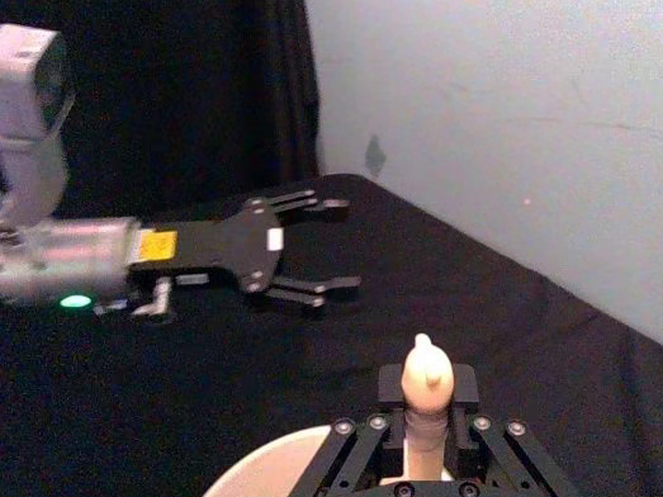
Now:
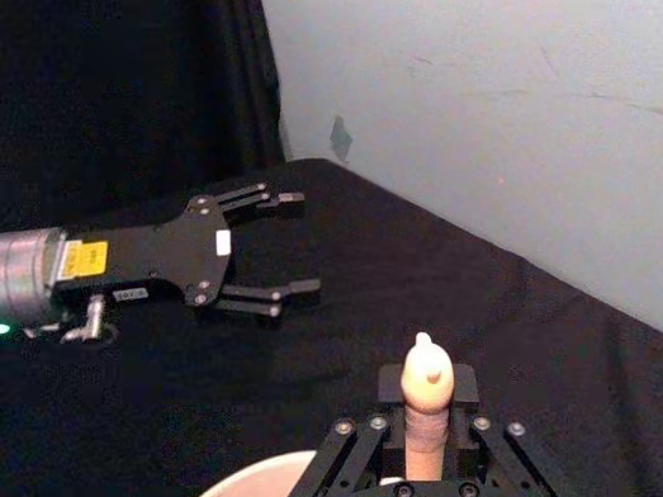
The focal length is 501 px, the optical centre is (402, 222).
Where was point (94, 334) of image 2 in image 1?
[161, 310]
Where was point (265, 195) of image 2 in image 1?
[313, 200]
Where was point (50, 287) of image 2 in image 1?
[126, 267]
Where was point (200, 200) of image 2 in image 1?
[255, 201]
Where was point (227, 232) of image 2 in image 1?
[279, 230]
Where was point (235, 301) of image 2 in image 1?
[284, 290]
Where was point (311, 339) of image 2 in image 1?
[342, 337]
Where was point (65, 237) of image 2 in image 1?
[140, 226]
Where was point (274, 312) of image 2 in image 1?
[317, 303]
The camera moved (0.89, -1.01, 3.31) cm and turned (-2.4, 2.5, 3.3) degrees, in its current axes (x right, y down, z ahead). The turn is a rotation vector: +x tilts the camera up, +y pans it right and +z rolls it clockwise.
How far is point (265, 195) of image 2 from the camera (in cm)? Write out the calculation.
Same point in image 1: (313, 200)
Lens distortion: small
With the camera's turn undone = (313, 200) rotated by (2.4, -2.5, -3.3) degrees = (288, 185)
Disparity in x = 288 − 265 = 23 px
Pixels from centre = 288 − 402 = -114 px
Depth = (focal length × move right − pixels from centre × move ahead) / disparity = (501 × 0.89 − (-114) × 3.31) / 23 = (445.89 − (-377.34)) / 23 = 823.23 / 23 = 35.8 cm
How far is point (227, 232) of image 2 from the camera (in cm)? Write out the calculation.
Same point in image 1: (279, 230)
Lens distortion: small
With the camera's turn undone = (279, 230) rotated by (2.4, -2.5, -3.3) degrees = (256, 217)
Disparity in x = 256 − 227 = 29 px
Pixels from centre = 256 − 402 = -146 px
Depth = (focal length × move right − pixels from centre × move ahead) / disparity = (501 × 0.89 − (-146) × 3.31) / 29 = (445.89 − (-483.26)) / 29 = 929.15 / 29 = 32.0 cm
